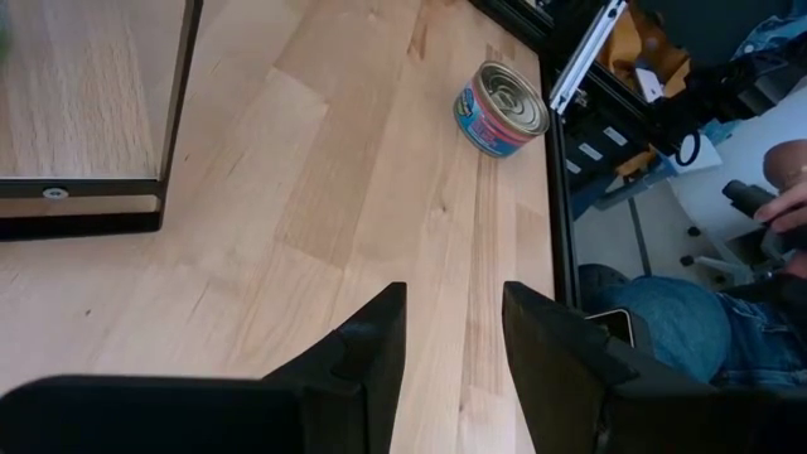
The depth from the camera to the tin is 0.356 metres.
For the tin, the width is 0.075 metres.
